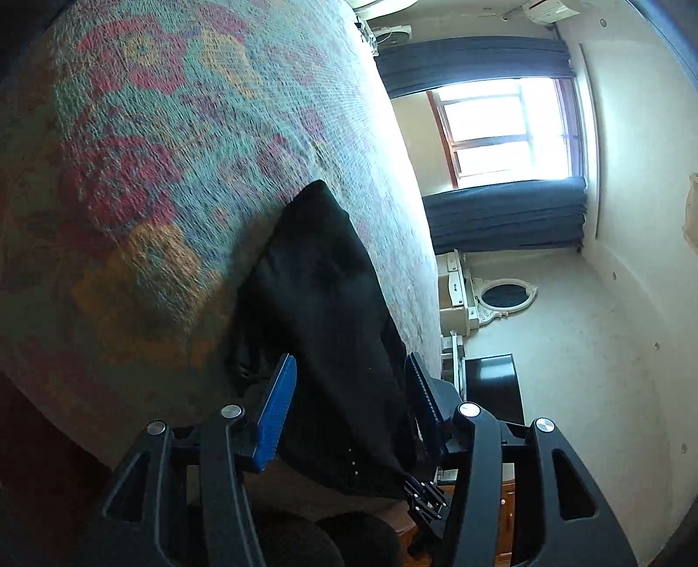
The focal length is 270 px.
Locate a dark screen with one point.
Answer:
(493, 387)

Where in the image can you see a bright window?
(510,130)

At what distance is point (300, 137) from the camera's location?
0.230 metres

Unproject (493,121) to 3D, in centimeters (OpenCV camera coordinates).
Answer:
(162.1, -194.2, 224.1)

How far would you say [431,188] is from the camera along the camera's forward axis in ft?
9.357

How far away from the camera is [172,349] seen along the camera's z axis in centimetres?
9.9

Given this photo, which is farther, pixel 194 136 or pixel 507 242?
pixel 507 242

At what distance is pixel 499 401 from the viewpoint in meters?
1.794

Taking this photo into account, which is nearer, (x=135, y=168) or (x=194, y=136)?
(x=135, y=168)

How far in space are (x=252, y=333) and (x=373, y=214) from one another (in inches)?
13.35

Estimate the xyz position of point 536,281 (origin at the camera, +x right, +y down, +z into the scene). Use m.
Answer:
(2.315, -0.150, 2.729)

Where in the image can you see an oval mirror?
[501, 297]

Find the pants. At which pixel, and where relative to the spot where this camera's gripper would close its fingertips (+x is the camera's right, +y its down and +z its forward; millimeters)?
(323, 284), offset (-20, -42, 73)

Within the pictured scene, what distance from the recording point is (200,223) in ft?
0.380

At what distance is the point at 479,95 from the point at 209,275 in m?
3.271

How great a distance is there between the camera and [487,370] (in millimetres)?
2090

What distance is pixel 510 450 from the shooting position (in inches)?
2.48

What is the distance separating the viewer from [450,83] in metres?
1.871

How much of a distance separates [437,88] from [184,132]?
3.079 meters

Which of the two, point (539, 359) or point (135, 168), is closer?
point (135, 168)

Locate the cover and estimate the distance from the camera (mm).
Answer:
(174,152), 96 mm

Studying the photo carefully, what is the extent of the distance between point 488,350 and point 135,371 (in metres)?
2.817
